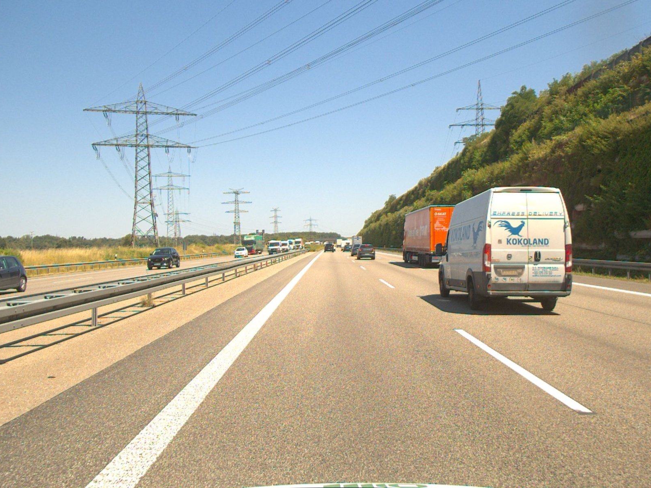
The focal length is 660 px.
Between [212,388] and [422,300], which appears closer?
[212,388]

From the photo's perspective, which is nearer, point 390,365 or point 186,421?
point 186,421

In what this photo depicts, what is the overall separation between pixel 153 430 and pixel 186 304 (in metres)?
12.0

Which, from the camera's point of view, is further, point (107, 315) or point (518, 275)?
point (107, 315)

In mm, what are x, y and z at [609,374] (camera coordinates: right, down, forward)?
(3392, 1491, 7786)

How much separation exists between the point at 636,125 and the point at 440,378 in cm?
3352

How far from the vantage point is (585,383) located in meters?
7.41

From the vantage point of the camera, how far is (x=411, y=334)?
1142 cm

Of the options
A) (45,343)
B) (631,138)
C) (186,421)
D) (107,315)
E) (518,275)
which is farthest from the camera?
(631,138)

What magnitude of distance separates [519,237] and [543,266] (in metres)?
0.74

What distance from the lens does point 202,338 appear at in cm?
1077

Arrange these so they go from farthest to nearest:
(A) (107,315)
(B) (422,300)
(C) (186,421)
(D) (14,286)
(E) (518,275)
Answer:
(D) (14,286) → (B) (422,300) → (A) (107,315) → (E) (518,275) → (C) (186,421)

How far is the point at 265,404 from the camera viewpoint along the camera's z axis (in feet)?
20.8

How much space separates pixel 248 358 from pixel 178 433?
3508 mm

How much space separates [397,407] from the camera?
6.25m

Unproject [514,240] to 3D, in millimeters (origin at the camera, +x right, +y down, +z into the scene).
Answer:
(3821, -78, 13216)

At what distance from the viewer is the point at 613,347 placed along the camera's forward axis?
986 centimetres

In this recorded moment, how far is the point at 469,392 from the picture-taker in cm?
694

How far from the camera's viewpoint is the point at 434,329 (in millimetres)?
12135

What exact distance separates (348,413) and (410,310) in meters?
9.65

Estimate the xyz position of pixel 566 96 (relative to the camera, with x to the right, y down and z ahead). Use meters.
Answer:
(23.71, -13.77, 63.88)

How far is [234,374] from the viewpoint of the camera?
7.88 m

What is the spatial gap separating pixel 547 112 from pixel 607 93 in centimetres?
1422
